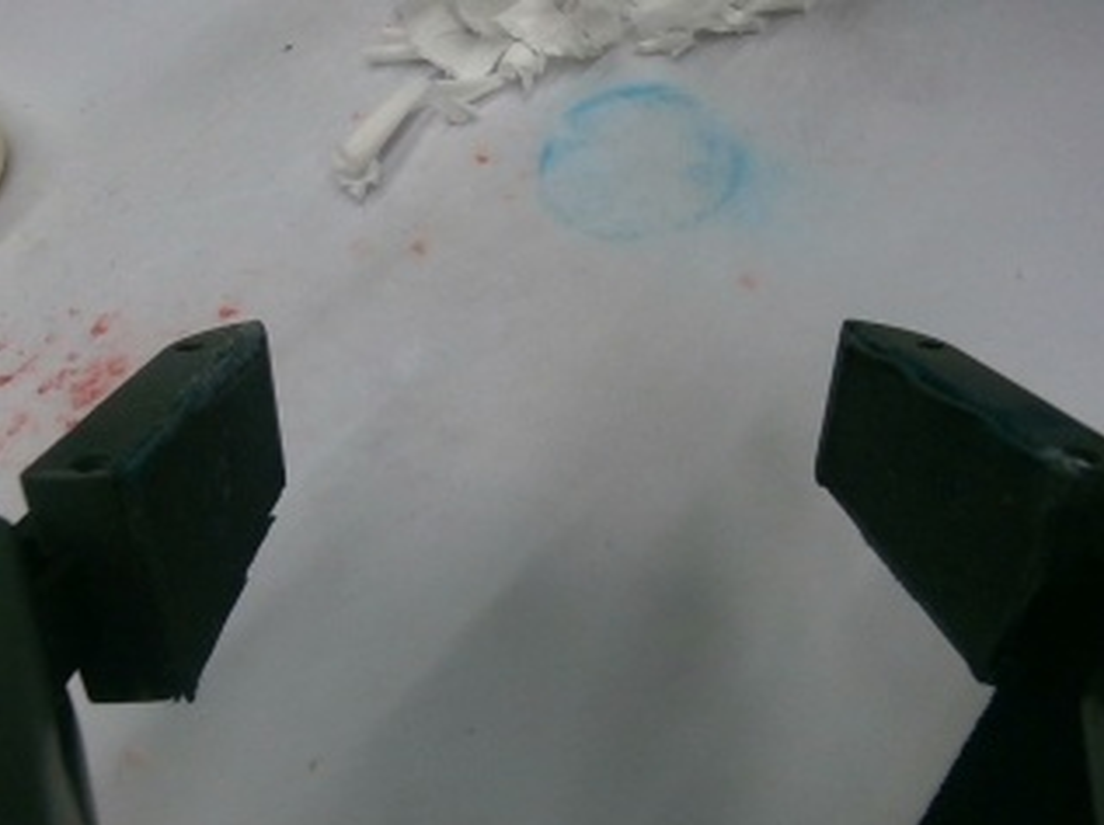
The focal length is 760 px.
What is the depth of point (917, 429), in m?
0.08
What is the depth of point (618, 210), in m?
0.16
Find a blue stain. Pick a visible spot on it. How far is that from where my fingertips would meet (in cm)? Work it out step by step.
Where the fingertips would meet: pixel (545, 385), depth ≈ 10.8 cm
Blue stain: pixel (649, 165), depth ≈ 16.8 cm
Ahead = object depth − fingertip depth = 16.8 − 10.8 = 6.0 cm
Right of the fingertips ≈ 2.6 cm
Down from the fingertips ≈ -5.2 cm
Straight-line distance = √(ahead² + right² + down²) = √(6.0² + 2.6² + (-5.2)²) = 8.4 cm
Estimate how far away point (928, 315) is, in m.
0.14
